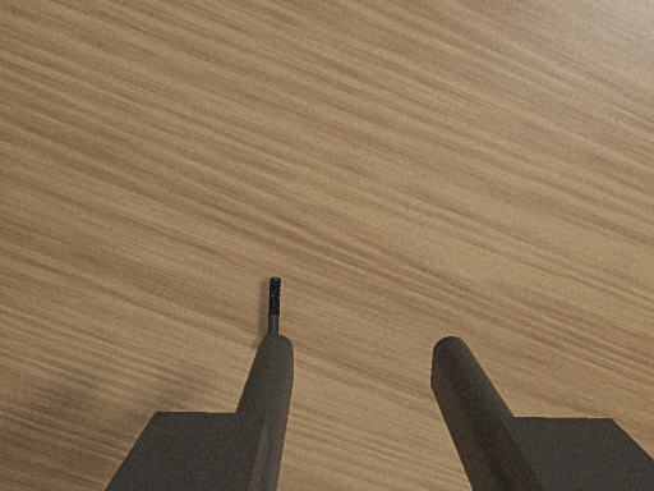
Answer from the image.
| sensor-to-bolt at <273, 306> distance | 0.22m. |
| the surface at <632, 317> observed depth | 0.23m. |
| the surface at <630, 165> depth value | 0.21m. |
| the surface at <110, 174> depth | 0.21m. |
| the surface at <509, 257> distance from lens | 0.22m. |
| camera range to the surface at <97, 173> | 0.21m. |
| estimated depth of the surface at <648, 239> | 0.22m. |
